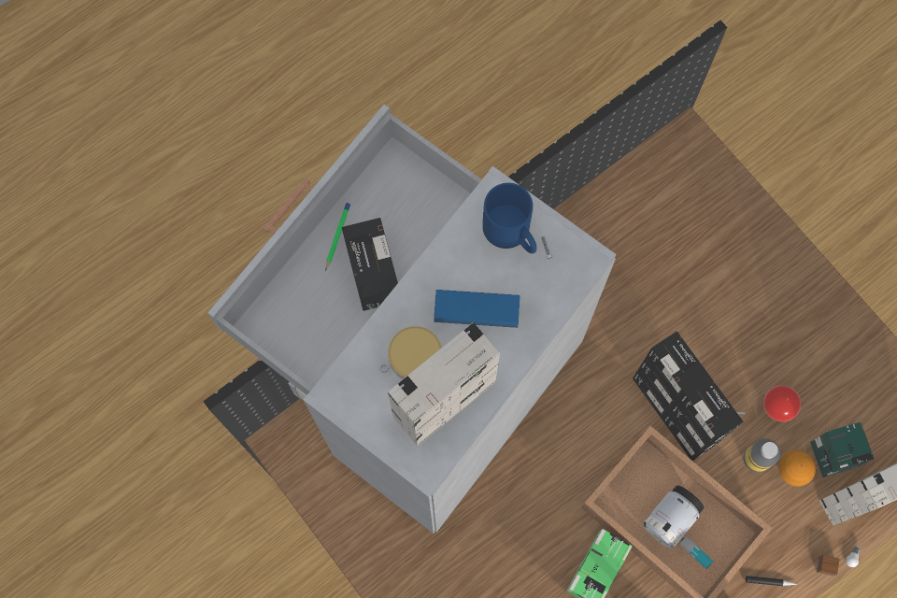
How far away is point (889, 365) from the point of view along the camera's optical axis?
8.956ft

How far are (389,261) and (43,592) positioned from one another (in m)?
1.842

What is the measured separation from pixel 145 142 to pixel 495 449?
1.771 m

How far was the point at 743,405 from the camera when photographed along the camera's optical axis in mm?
2708

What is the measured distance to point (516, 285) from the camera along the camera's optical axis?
2174mm

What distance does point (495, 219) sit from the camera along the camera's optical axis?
86.62 inches

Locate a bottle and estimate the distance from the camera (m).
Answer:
[761, 455], 2.584 m

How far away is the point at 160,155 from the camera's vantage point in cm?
386.8

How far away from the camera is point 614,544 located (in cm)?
256.3

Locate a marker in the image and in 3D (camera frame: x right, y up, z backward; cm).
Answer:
(767,581), at (61.8, -54.7, -260.3)

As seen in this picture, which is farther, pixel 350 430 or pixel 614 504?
pixel 614 504

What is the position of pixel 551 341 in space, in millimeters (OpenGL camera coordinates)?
(165, -68, -2150)

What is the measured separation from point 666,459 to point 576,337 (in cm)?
33.4

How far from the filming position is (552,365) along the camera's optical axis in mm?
2481

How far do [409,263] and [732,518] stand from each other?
0.866m

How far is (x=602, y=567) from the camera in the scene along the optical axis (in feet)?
8.371

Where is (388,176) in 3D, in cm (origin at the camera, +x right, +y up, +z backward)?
(-10.5, 21.4, -234.2)

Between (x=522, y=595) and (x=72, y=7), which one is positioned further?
(x=72, y=7)

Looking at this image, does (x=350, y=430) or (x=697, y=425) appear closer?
(x=350, y=430)
